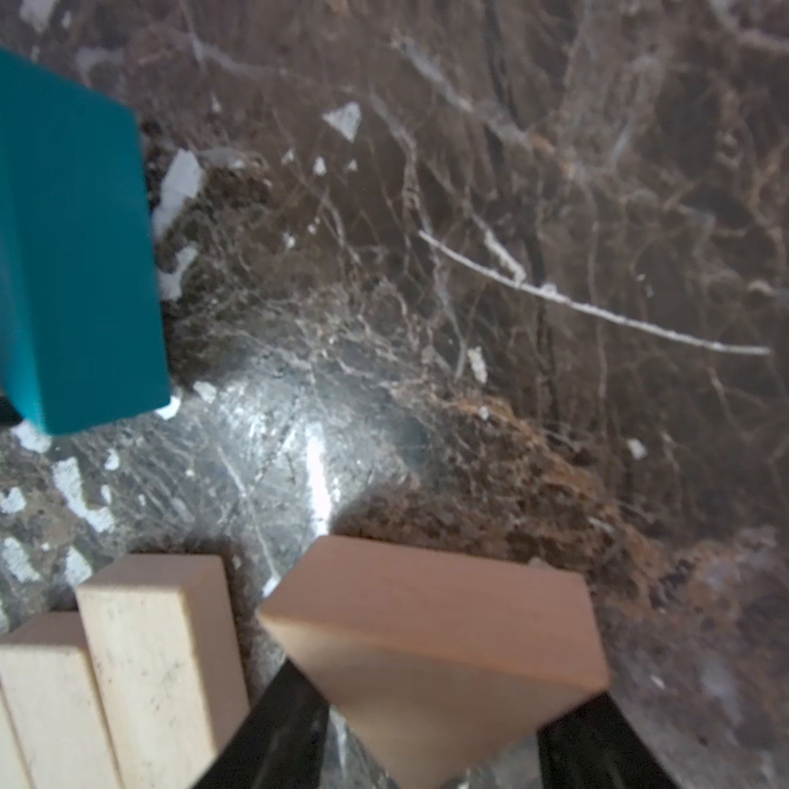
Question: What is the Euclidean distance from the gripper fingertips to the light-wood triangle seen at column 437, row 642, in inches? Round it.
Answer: Roughly 1 in.

